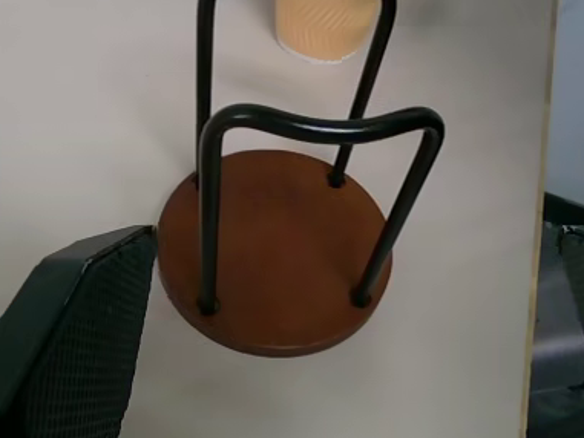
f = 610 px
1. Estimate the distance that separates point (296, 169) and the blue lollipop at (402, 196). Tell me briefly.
I can't see the blue lollipop here.
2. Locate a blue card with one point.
I don't see the blue card anywhere in the frame.
